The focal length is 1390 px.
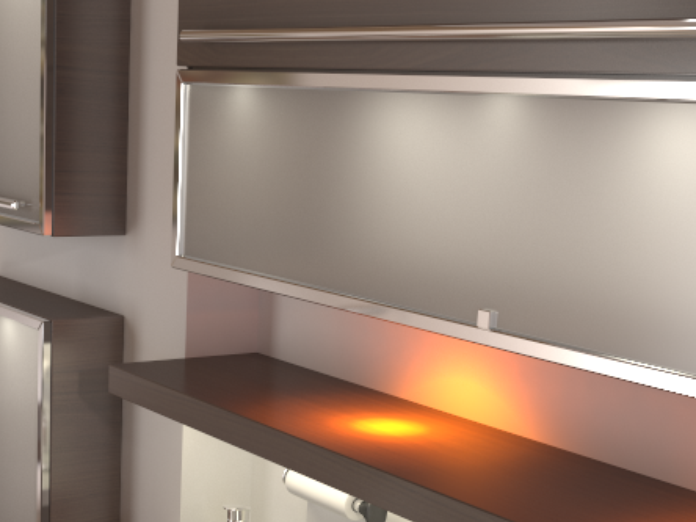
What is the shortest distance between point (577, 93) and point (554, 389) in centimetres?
58

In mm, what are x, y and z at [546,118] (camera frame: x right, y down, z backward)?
(207, -148, -1493)

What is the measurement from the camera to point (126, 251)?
257 cm

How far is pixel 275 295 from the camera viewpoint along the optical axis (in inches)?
96.6

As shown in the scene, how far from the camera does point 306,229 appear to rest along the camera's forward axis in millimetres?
1844

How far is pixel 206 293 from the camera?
95.5 inches

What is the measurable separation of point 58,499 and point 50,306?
373mm

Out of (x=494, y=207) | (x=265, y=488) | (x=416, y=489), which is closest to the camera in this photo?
(x=494, y=207)

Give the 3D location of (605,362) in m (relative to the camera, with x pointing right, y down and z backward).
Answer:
(0.26, 0.10, -1.42)

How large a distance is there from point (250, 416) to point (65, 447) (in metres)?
0.68

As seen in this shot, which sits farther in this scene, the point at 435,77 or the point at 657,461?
the point at 657,461

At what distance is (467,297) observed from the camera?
1.60 meters

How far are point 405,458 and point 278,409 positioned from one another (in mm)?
304

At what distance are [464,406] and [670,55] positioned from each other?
2.72 feet

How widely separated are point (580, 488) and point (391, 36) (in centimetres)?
59

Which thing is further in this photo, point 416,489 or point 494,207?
point 416,489

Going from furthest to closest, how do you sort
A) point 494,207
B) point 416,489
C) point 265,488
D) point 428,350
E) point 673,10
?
point 265,488, point 428,350, point 416,489, point 494,207, point 673,10

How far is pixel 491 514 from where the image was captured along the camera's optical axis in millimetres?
1581

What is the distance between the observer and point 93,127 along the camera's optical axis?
2506 mm

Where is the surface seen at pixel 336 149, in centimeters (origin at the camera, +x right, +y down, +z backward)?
(-2, -14, -179)

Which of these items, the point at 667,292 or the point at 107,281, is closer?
the point at 667,292

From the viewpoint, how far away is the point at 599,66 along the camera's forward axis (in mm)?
1425

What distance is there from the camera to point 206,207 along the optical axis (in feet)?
6.70
